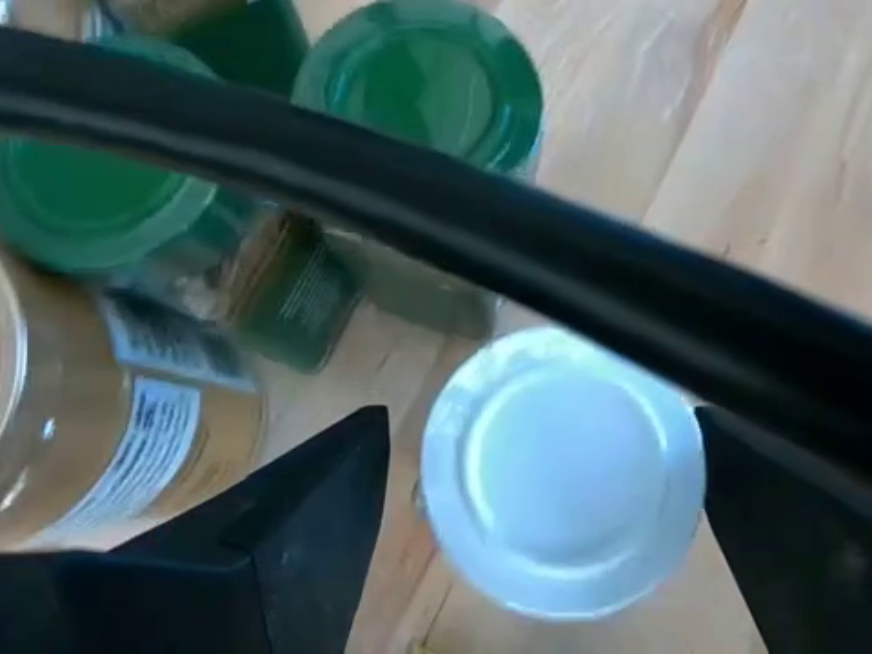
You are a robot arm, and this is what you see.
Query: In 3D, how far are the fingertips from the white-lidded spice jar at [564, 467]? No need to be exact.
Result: Looks like 2 cm.
